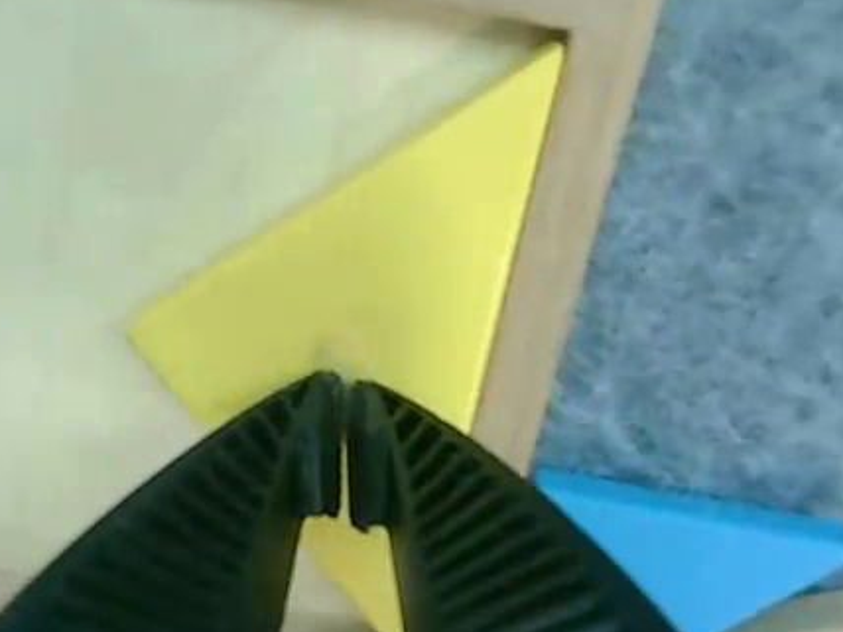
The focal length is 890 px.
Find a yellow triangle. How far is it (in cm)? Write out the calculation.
Pixel: (398, 237)
Edge pixels: (341, 187), (477, 397)
Size in pixels = √((477 - 341)² + (397 - 187)²) = 250 px
True size ≈ 3.5 cm
Distance from the camera = focal length · true size / size in pixels = 890 · 3.5 / 250 = 12.5 cm
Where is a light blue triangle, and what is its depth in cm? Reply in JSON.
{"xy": [692, 548], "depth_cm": 12.8}
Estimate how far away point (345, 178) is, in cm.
12.0
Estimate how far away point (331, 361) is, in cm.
12.3
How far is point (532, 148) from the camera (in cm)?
11.3
